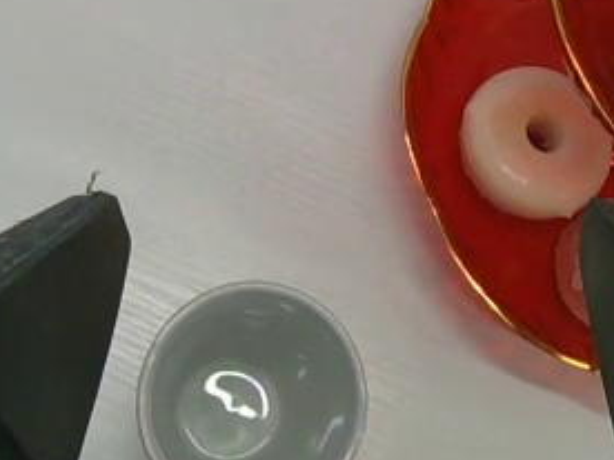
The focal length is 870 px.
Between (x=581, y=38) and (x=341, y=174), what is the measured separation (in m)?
0.15

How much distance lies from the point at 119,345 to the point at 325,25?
0.558ft

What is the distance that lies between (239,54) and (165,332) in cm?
16.4

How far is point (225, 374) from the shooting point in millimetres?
312

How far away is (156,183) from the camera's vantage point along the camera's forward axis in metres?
0.37

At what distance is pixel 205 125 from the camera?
1.256 feet

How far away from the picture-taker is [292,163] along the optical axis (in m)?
0.39

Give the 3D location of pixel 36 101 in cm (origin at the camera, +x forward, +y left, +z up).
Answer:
(37.5, 11.4, 5.5)

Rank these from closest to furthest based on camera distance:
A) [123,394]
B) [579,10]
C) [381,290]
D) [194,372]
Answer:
[579,10], [194,372], [123,394], [381,290]

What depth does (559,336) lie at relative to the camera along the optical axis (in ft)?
1.20

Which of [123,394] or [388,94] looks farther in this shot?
[388,94]

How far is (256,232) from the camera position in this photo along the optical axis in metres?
0.37

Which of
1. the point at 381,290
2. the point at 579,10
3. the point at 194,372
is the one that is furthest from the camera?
the point at 381,290

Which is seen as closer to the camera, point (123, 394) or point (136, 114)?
point (123, 394)

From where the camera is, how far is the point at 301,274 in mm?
372

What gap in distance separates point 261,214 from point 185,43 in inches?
3.40

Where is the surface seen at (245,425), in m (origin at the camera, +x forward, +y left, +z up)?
(0.313, 0.020, -0.066)

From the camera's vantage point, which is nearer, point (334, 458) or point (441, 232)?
point (334, 458)

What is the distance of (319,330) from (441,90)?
14.5cm

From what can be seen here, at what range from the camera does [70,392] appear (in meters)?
0.13

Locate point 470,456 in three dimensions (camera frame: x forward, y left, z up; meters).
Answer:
(0.364, -0.067, -0.092)

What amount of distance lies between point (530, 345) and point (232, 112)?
0.542 ft

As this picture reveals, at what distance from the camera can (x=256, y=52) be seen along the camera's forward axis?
396mm
